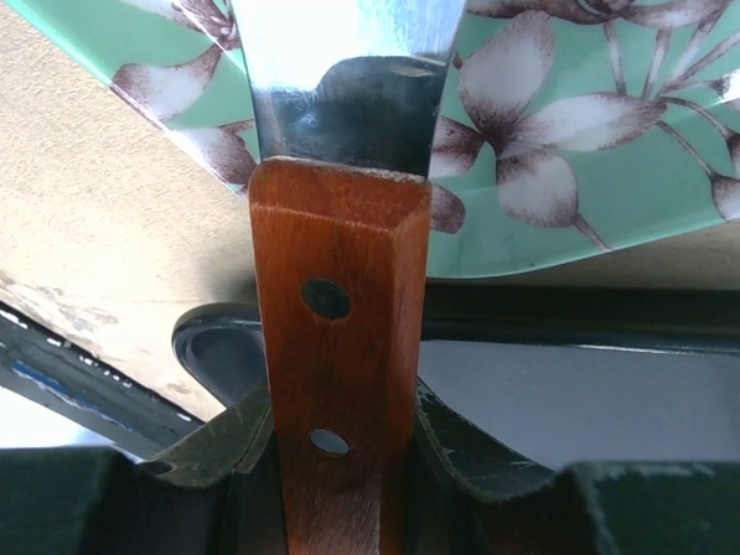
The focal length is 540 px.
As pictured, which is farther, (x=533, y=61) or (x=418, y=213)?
(x=533, y=61)

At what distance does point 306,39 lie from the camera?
67 mm

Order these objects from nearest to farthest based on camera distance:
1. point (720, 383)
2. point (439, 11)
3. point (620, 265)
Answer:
point (439, 11) → point (620, 265) → point (720, 383)

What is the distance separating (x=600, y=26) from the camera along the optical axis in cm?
8.7

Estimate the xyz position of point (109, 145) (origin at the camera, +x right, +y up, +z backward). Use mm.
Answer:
(-69, 35, -140)

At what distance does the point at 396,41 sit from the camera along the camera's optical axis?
66 mm

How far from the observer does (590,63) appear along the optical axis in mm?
92

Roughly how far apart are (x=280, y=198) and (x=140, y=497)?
0.139ft

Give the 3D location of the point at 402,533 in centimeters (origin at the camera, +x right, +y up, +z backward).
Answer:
(0.6, -5.2, -10.9)

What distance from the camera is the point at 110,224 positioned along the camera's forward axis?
0.17 metres

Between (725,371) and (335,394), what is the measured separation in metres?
0.13

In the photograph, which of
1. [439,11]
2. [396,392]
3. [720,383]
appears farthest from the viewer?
[720,383]

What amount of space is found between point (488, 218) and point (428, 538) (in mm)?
71

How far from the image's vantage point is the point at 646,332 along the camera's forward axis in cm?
13.2

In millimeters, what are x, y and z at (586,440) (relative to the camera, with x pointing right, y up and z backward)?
(89, -67, -223)

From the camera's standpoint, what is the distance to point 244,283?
0.18 m

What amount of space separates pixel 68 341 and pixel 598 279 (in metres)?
0.25

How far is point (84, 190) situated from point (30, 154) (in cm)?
1.7

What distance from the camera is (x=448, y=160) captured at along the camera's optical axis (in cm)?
11.6

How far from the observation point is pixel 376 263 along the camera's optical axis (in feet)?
0.24

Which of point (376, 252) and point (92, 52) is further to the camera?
point (92, 52)

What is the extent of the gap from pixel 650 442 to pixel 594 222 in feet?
0.45
